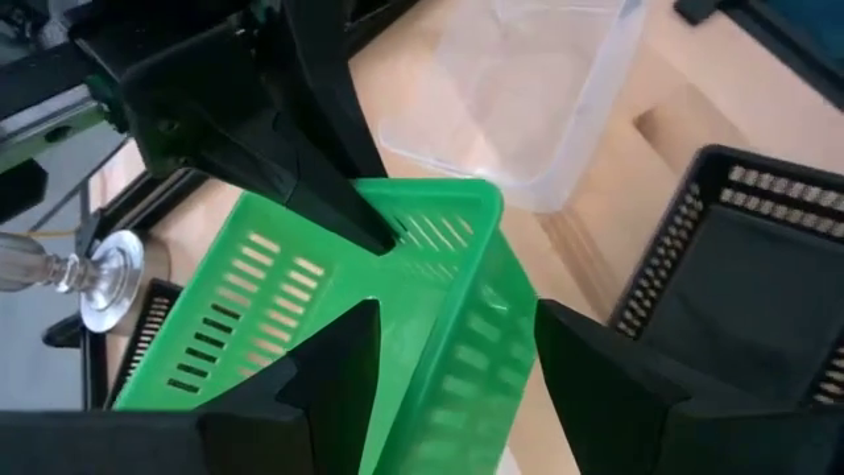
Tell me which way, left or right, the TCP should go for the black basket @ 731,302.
right

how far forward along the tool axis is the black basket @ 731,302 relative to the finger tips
about 12.9 cm

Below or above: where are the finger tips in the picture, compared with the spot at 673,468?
above

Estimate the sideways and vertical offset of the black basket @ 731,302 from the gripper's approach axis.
right: 17.2 cm / down: 6.5 cm

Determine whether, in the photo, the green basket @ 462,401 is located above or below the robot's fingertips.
below

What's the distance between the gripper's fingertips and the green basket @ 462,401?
about 2.1 cm

